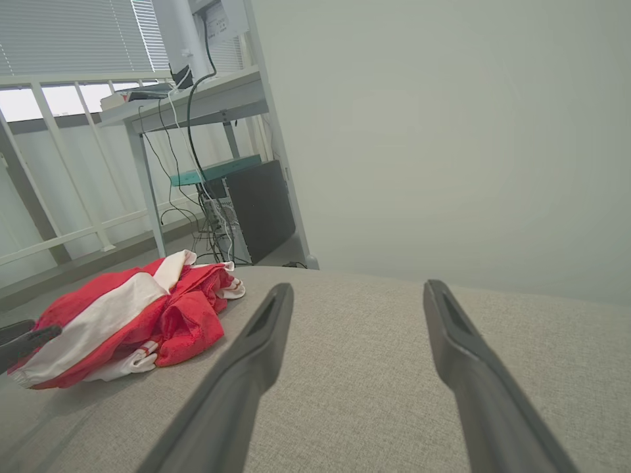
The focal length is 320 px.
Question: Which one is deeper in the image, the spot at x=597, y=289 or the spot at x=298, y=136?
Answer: spot at x=298, y=136

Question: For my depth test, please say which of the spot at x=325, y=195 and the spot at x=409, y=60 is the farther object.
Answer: spot at x=325, y=195

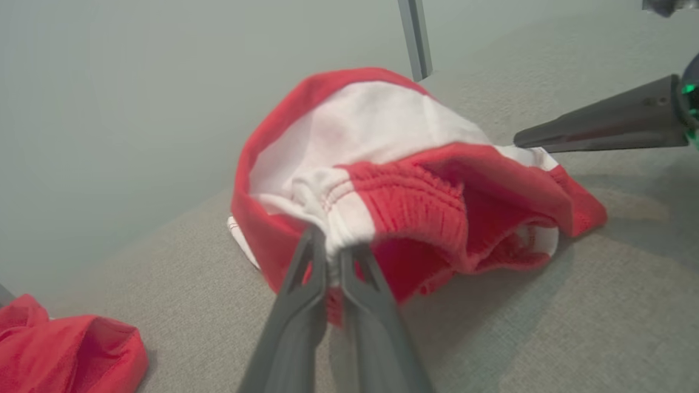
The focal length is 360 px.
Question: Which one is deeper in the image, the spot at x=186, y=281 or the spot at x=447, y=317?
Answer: spot at x=186, y=281

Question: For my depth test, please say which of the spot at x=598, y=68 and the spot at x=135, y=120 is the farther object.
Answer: spot at x=135, y=120

